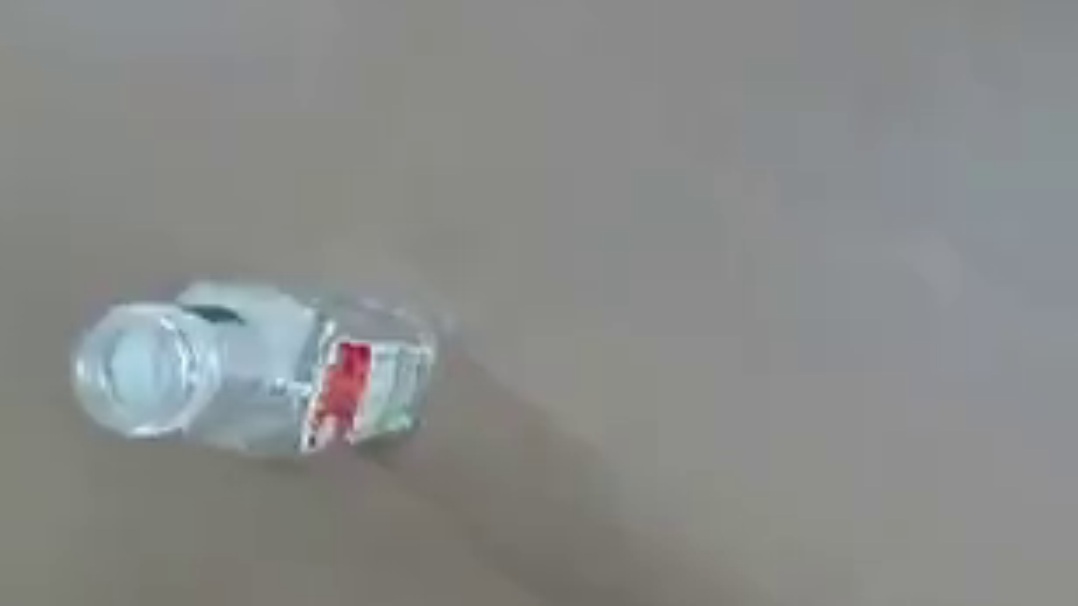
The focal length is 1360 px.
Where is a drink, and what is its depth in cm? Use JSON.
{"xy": [260, 369], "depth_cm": 45.7}
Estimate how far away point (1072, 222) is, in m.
0.55
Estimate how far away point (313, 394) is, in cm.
47.7
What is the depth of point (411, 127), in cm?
60.9
